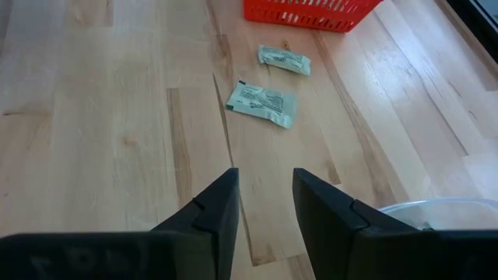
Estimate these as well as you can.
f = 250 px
Are my fingertips within 32 cm of the basket at (325, 15)? yes
Along the hand's own axes, what displacement gets it to the green-and-white packet at (257, 101)? (Unit: cm) Tell me briefly. Travel 0.2 cm left, 0.7 cm up and 12.9 cm forward.
